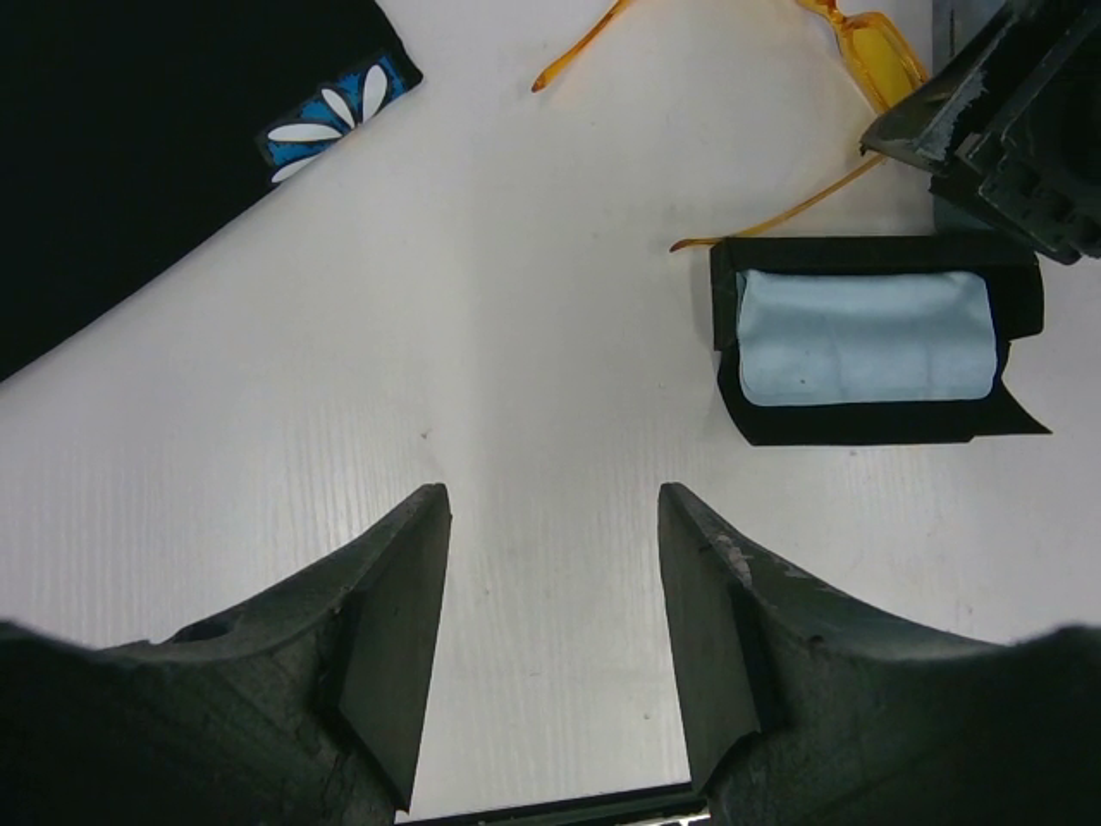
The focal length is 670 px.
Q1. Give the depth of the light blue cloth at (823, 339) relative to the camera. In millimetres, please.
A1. 337 millimetres.

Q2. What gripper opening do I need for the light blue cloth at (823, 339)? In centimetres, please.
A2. 6 centimetres.

